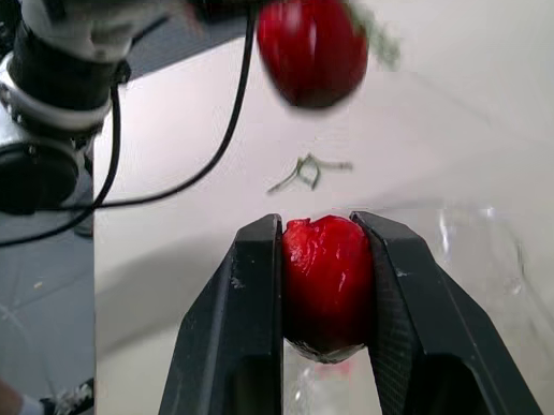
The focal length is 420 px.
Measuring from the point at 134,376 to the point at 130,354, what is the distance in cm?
1.9

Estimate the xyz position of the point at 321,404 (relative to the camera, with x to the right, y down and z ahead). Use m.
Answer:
(0.025, 0.111, 0.238)

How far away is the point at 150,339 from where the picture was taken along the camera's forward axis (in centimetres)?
30.2

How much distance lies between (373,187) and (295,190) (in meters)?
0.069

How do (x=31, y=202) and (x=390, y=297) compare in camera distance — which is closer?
(x=390, y=297)

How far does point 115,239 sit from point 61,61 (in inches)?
7.71

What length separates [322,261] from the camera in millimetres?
77

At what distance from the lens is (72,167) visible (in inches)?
11.02

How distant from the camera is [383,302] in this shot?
0.074 meters

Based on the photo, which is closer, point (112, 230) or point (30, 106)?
point (30, 106)

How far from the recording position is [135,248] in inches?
14.84

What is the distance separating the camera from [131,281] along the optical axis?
348 millimetres

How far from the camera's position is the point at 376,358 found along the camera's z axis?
0.255ft

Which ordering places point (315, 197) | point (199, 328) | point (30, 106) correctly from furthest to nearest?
point (315, 197)
point (30, 106)
point (199, 328)

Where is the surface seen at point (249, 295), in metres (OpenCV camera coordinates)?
(-0.004, 0.014, 0.066)

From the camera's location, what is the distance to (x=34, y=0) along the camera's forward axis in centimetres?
21.2

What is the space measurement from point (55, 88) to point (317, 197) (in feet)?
0.701

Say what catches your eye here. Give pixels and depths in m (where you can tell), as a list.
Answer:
- stem (374, 33)
- loose cherry (325, 279): 0.076 m
